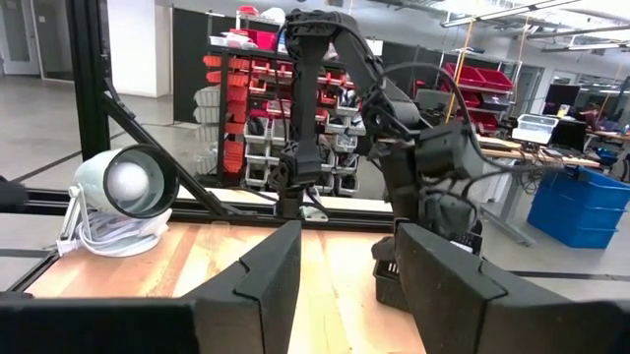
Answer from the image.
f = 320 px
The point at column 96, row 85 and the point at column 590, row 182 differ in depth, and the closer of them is the point at column 96, row 85.
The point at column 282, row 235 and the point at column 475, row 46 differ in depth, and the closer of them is the point at column 282, row 235.
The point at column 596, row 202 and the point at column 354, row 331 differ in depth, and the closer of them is the point at column 354, row 331.
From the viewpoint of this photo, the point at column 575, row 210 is 2.64 m away.
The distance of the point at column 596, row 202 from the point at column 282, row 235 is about 3.37 m.
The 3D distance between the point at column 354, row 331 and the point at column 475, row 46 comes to 5.58 m.
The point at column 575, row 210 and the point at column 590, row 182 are 0.27 m apart.
